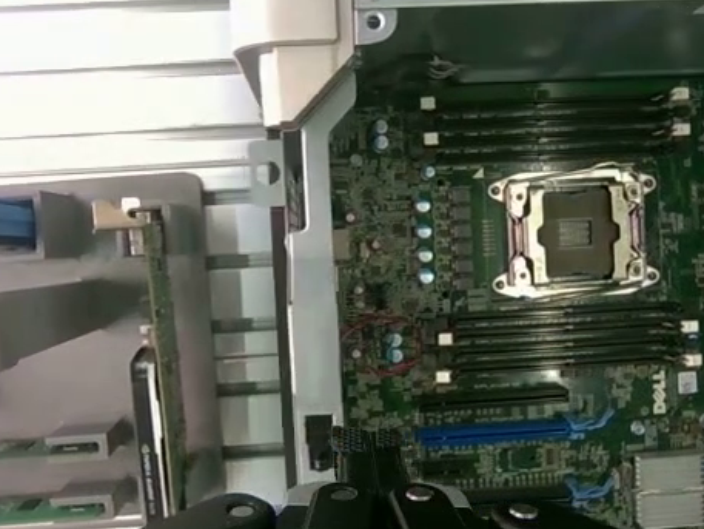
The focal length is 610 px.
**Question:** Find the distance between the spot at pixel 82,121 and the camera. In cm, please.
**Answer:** 36.9

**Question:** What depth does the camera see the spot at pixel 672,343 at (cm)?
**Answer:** 36.5

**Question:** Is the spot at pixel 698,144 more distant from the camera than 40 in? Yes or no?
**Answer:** No.

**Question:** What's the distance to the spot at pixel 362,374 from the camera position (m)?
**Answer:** 0.362

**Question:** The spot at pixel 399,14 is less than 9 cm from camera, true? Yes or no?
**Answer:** No.

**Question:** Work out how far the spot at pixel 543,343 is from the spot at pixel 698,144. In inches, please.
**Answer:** 6.0

